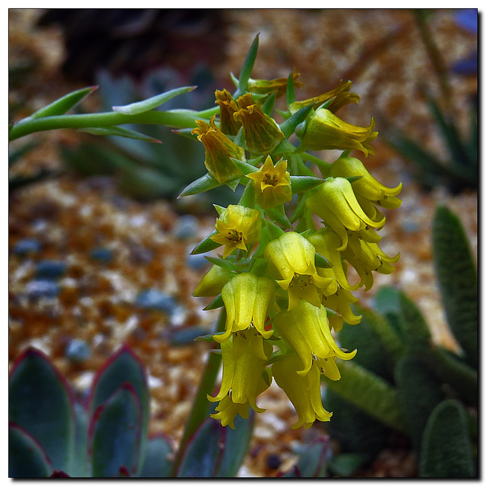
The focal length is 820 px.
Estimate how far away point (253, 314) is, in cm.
13.3
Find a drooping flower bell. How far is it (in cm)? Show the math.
Pixel: (242, 373)
Opposite edges: (229, 422), (254, 329)
Size in pixels = √((254 - 229)² + (422 - 329)²) = 96 px
Physical size ≈ 1.6 cm
Distance = focal length × physical size / size in pixels = 820 × 1.6 / 96 = 13.7 cm
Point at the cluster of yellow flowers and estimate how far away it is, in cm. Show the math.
Pixel: (288, 241)
Opposite edges: (295, 74), (298, 424)
Size in pixels = √((298 - 295)² + (424 - 74)²) = 350 px
Physical size ≈ 5.9 cm
Distance = focal length × physical size / size in pixels = 820 × 5.9 / 350 = 13.8 cm
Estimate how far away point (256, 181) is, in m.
0.134
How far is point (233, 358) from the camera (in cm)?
13.6
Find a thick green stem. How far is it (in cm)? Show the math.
Pixel: (108, 121)
Opposite edges: (11, 127), (216, 112)
Size in pixels = √((216 - 11)² + (127 - 112)²) = 206 px
Physical size ≈ 4.0 cm
Distance = focal length × physical size / size in pixels = 820 × 4.0 / 206 = 15.9 cm
